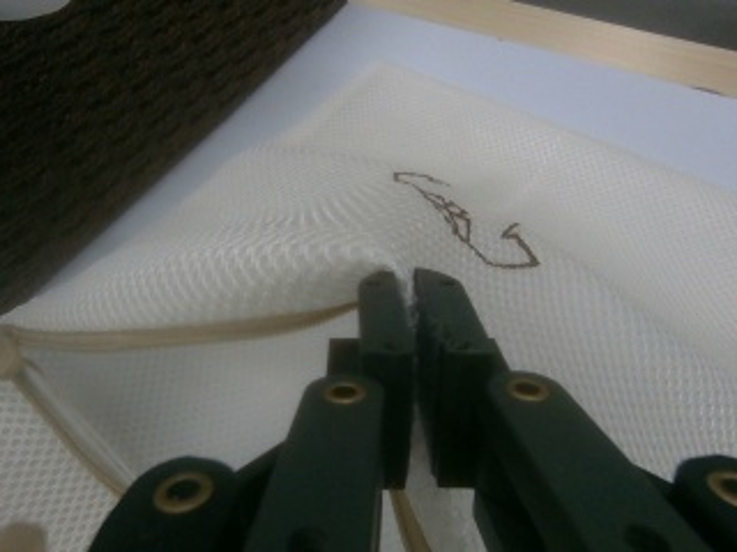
> closer to camera: the surface at (x=238, y=31) or the surface at (x=266, y=323)?
the surface at (x=266, y=323)
> Say the depth of the surface at (x=100, y=240).
28.7 cm
> How far does the surface at (x=10, y=371) lie from the point of view of this shot?
16.7 cm
> Which is closer to the camera if you compare the surface at (x=88, y=295) and the surface at (x=14, y=295)?
the surface at (x=88, y=295)
